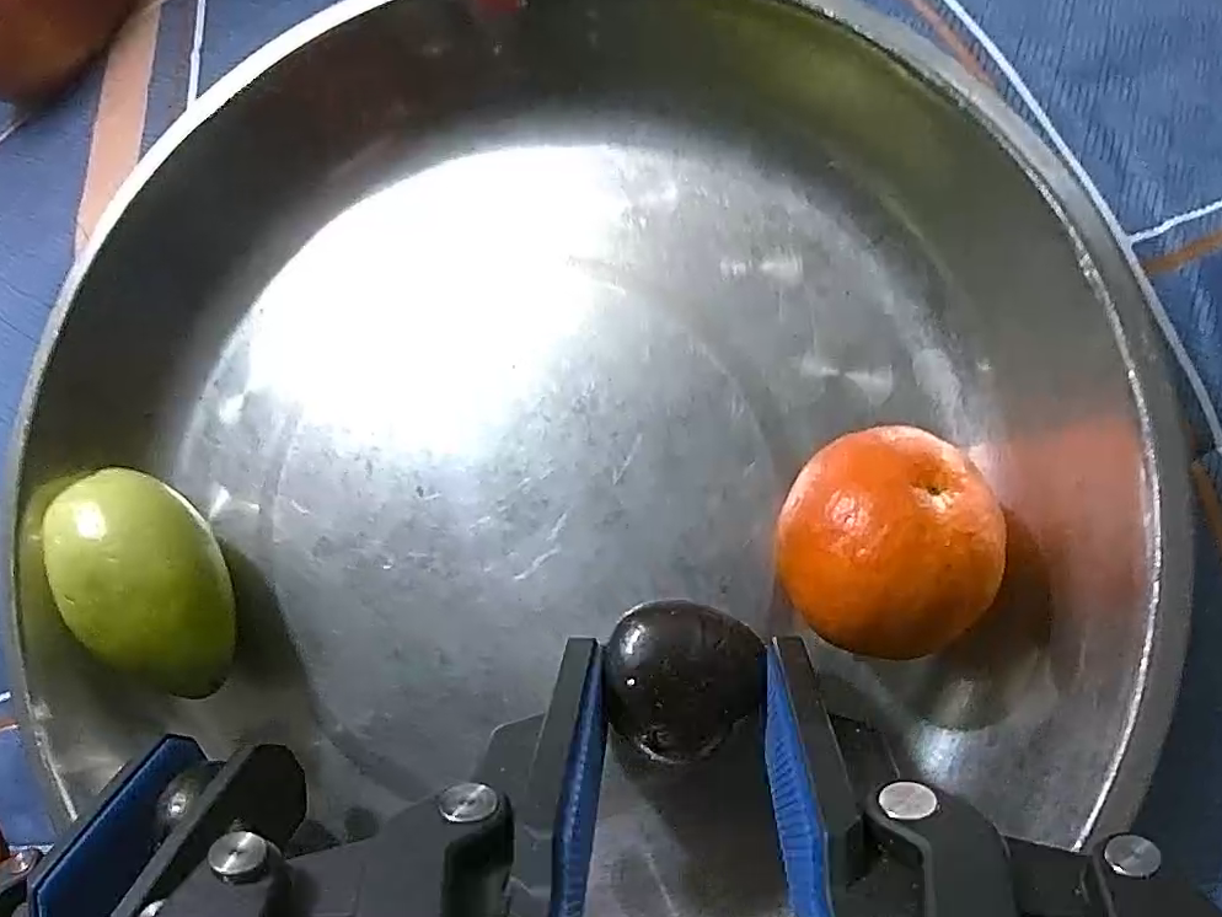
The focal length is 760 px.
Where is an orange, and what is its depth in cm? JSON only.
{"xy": [894, 530], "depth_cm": 10.0}
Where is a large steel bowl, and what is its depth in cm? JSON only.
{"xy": [491, 307], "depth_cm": 14.5}
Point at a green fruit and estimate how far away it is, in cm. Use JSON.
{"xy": [135, 568], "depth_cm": 11.1}
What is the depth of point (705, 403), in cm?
13.7
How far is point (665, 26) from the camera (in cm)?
13.0
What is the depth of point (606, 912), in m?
0.121
